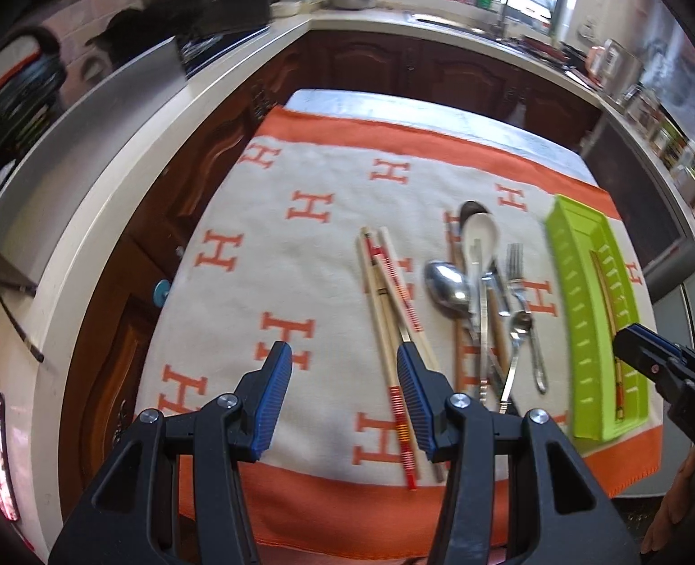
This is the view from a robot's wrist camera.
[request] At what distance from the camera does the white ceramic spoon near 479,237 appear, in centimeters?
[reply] About 25.5 centimeters from the camera.
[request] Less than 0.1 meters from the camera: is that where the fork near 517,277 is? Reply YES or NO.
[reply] NO
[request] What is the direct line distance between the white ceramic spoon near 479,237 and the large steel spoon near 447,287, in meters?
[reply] 0.067 meters or so.
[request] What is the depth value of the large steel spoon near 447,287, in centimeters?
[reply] Approximately 23.8 centimeters.
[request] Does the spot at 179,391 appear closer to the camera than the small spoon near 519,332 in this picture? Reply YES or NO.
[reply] YES
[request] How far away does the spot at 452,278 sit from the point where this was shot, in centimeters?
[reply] Approximately 24.1 centimeters.
